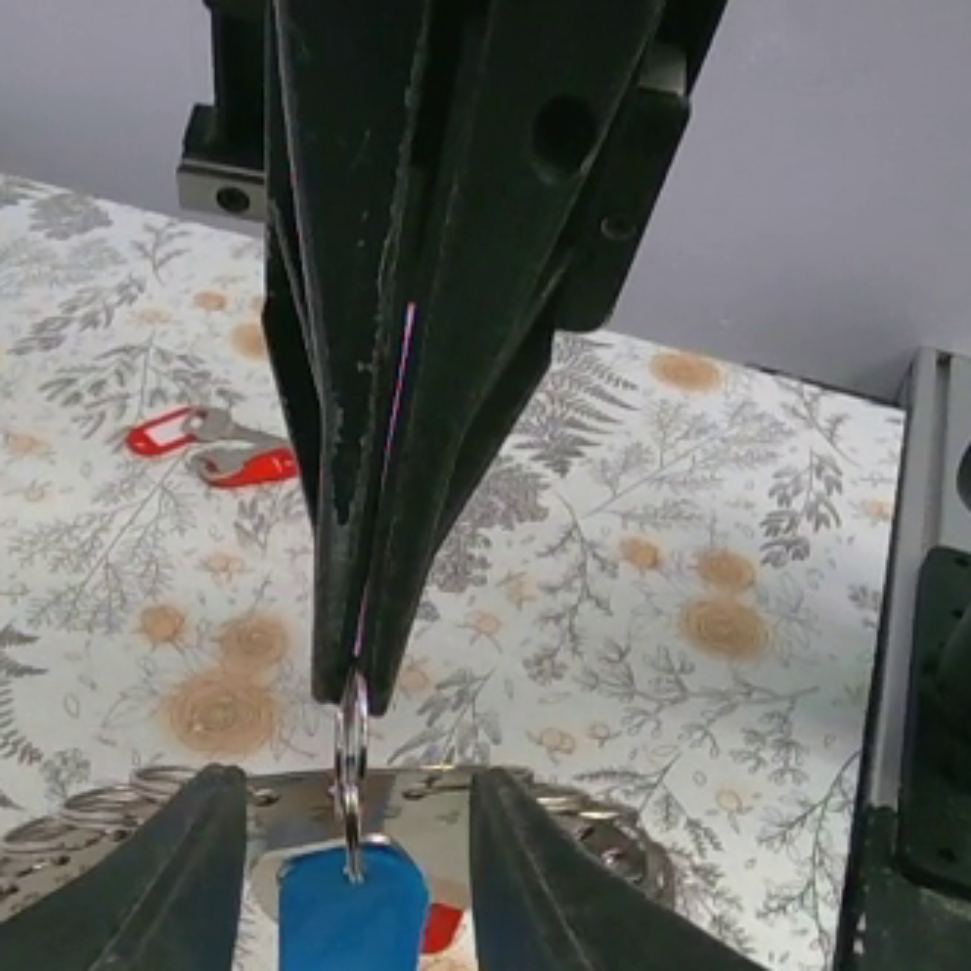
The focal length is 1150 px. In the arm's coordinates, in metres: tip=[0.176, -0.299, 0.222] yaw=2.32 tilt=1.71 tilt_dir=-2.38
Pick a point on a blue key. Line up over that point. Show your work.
Blue key: at (350, 937)
Going straight down, the gripper lands at: (339, 900)
Offset right in the image ≈ 0.002 m
Offset up in the image ≈ -0.001 m
Image right, in the arm's axes = (cos(yaw), sin(yaw)) = (cos(2.32), sin(2.32)) = (-0.681, 0.732)
Image up, in the arm's axes = (-sin(yaw), cos(yaw)) = (-0.732, -0.681)
Move = offset right × image right + offset up × image up = 0.002 × (-0.681, 0.732) + (-0.001) × (-0.732, -0.681) = (-0.001, 0.002) m
New position = tip + move = (0.176, -0.299) + (-0.001, 0.002) = (0.175, -0.297) m
Distance to move = √((-0.001)² + 0.002²) = 0.002 m
Lined up before the move (within 0.02 m)? 0.002 < 0.02, so yes
